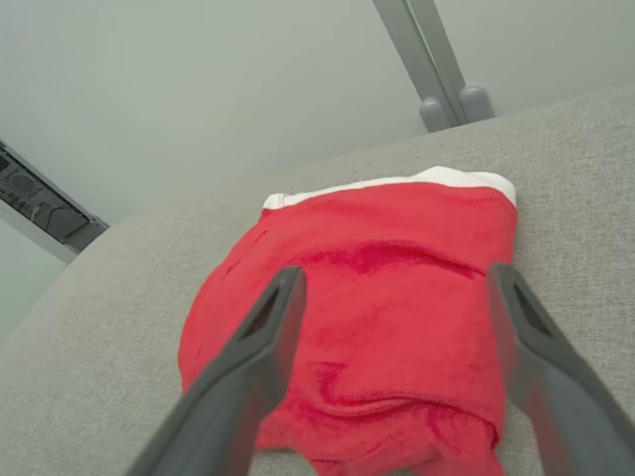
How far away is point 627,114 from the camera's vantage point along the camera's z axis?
258 millimetres

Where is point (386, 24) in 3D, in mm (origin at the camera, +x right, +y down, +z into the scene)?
(95, -296, 617)

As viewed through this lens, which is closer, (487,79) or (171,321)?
(171,321)

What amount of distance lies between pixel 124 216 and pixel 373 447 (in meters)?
1.240

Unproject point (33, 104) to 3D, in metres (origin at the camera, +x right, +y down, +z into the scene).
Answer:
(-0.601, -0.284, 1.035)

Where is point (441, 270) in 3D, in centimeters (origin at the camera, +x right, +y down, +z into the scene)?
(5.6, 1.5, 19.8)

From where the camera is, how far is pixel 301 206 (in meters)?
0.285

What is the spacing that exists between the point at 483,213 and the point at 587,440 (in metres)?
0.167

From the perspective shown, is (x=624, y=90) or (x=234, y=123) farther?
(x=234, y=123)

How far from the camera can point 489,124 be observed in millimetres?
341

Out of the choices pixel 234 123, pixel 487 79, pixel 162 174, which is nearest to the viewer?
pixel 487 79

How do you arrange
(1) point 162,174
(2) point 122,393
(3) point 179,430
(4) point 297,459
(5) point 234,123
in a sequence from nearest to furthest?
(3) point 179,430 < (4) point 297,459 < (2) point 122,393 < (5) point 234,123 < (1) point 162,174

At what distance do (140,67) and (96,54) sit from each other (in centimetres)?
8.7

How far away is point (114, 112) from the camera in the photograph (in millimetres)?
969

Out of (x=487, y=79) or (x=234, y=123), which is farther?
(x=234, y=123)

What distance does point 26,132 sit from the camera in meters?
1.124

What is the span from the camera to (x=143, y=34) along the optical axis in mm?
788

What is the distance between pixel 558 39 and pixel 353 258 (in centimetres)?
50.2

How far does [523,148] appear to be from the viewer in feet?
0.954

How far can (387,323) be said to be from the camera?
0.623ft

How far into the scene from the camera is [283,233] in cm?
26.9

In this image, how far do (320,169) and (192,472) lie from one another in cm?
38.4

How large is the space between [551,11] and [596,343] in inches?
19.91
